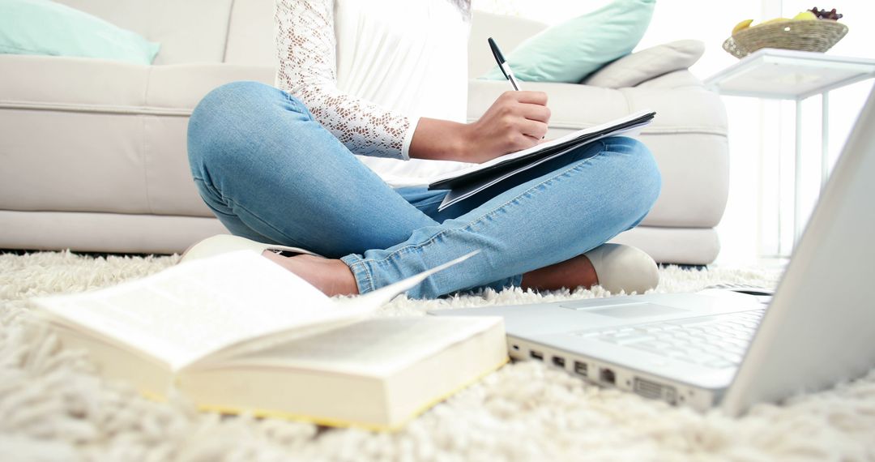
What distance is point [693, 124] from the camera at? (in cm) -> Roughly 137.1 centimetres.
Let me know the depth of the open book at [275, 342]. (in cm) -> Roughly 36.1 centimetres.
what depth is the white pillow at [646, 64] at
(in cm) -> Roughly 147.0 centimetres.
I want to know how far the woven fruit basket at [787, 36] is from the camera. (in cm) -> Roughly 166.3 centimetres.
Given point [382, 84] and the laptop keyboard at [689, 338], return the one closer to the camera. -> The laptop keyboard at [689, 338].
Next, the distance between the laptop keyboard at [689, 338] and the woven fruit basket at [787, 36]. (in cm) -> Roughly 151.3 centimetres.
